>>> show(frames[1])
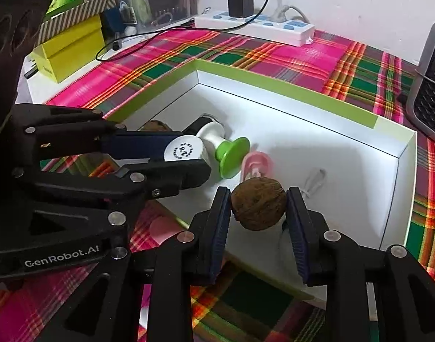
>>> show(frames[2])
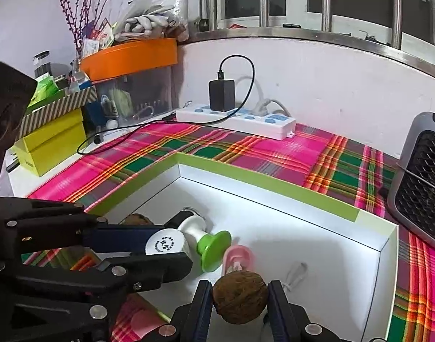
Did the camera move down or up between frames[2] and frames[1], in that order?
down
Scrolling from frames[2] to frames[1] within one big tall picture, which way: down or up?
down
